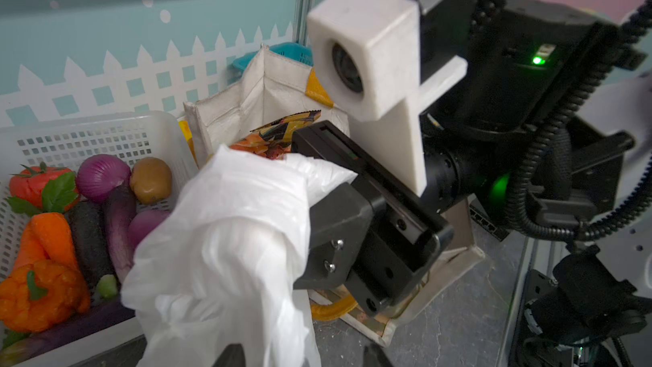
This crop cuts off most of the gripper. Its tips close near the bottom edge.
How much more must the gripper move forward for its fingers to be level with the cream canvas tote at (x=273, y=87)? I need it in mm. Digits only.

322

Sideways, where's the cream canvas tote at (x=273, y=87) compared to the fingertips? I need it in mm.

left by 32

